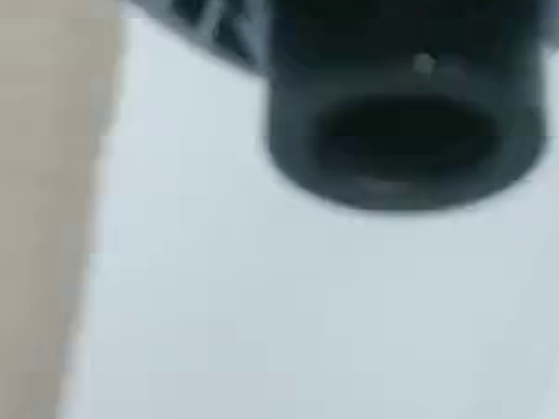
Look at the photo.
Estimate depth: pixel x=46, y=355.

29.7 cm.

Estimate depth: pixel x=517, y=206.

32.3 cm.

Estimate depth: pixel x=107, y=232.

30.5 cm.

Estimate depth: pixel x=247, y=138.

31.5 cm.

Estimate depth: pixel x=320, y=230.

31.3 cm.

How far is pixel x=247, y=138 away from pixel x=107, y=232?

6.2 cm.

